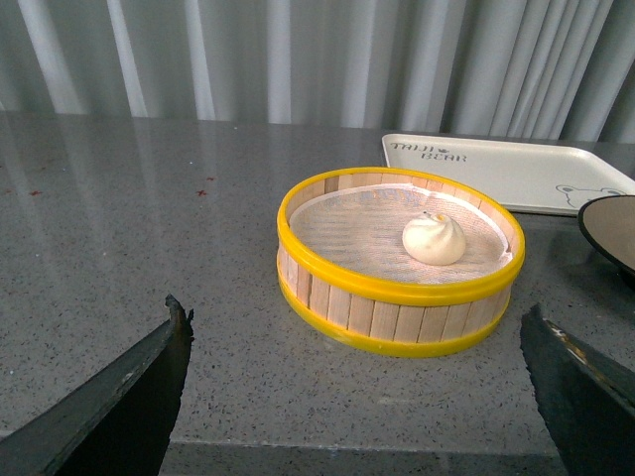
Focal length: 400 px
Q1. how far left-right is the cream-white bun relative to the hand
Answer in a sentence.
A1. The TCP must translate sideways to align with the cream-white bun, by 94 mm right.

Q2. Teleop check — nudging the hand 500 mm forward, would it still be short of the cream-white bun? (yes/no)
A2. No

Q3. The yellow-rimmed wooden steamer basket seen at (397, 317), left of the hand or right of it? Answer in a sentence.
A3. To reach the yellow-rimmed wooden steamer basket, the hand has to go right.

Q4. How far must the end effector move forward until its tips are level with the yellow-rimmed wooden steamer basket? Answer in a sentence.
A4. Moving straight along its axis, the tool tip reaches the level of the yellow-rimmed wooden steamer basket after 138 mm.

